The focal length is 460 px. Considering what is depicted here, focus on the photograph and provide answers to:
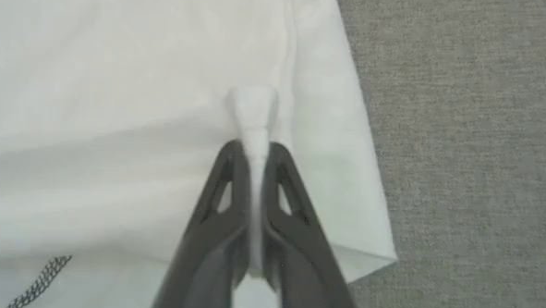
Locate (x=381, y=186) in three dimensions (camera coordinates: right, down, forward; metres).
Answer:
(0.036, 0.011, 0.157)

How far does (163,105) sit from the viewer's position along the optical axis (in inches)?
5.77

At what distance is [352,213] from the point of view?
0.15m

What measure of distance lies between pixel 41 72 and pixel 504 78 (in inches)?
6.60

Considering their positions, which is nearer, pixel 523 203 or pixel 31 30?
pixel 523 203

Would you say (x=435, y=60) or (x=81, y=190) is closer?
(x=81, y=190)

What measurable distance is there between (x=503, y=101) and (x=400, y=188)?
0.05 metres

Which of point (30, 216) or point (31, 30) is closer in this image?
point (30, 216)

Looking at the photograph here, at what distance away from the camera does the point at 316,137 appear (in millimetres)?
153

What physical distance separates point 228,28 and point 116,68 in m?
0.04

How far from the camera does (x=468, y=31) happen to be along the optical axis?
0.17m

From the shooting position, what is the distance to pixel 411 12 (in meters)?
0.17

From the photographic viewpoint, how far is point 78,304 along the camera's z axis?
162 millimetres

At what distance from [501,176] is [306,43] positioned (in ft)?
0.25

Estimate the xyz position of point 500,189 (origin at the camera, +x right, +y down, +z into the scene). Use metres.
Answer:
(0.073, 0.011, 0.153)

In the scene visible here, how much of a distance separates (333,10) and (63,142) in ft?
0.35

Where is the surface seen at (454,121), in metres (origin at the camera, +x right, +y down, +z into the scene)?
(0.062, -0.011, 0.162)

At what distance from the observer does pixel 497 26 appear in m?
0.17

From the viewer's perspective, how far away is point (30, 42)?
0.557ft

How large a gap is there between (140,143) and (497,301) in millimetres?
119

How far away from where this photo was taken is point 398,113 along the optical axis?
0.17m
